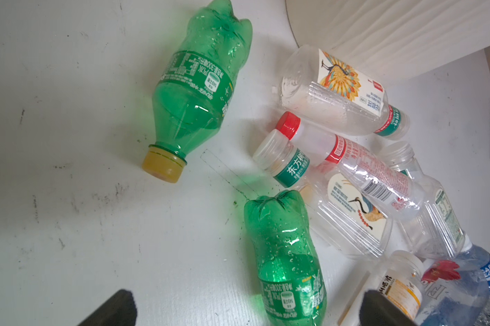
Q: After swapping the green yellow-capped plastic bottle near 195,87 with the white cap near 400,253, is the green yellow-capped plastic bottle near 195,87 on the right or left side of the white cap near 400,253, as seen by the camera?
A: Right.
Q: If the arm swaps the places of the green yellow-capped plastic bottle near 195,87 and the white cap near 400,253, which way does the green yellow-capped plastic bottle near 195,87 travel in the image, right or left?
A: Right.
Q: In top-left-origin pixel coordinates, would checking whether the y of the white cap near 400,253 is below the y of the green yellow-capped plastic bottle near 195,87 numerically return true?
A: No.
